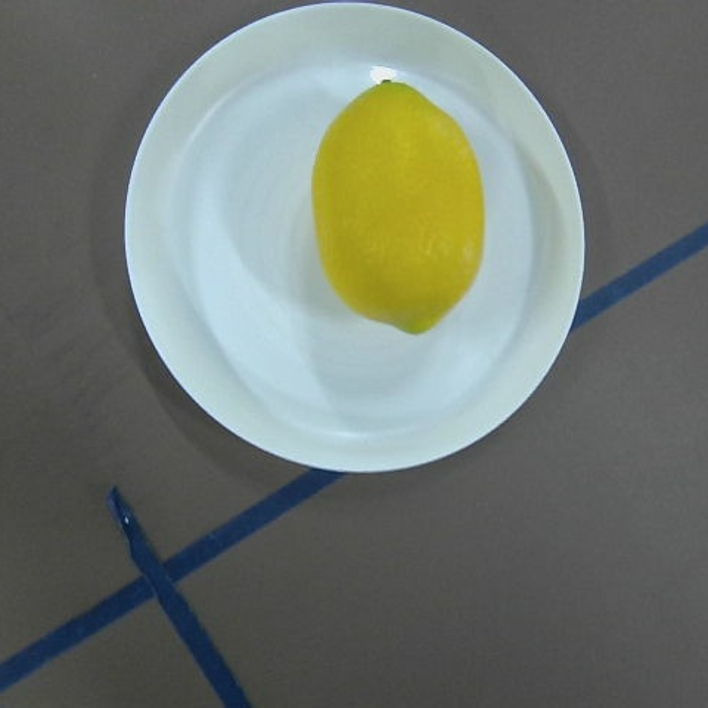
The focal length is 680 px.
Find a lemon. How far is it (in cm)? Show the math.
Pixel: (400, 251)
Edges: (313, 207), (483, 207)
Span in the image = 483 - 313 = 170 px
True span: about 6.5 cm
Depth = focal length * true span / span in the image = 680 * 6.5 / 170 = 26.0 cm
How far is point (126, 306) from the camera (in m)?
0.269
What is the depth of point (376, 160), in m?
0.246
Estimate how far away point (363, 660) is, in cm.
28.6
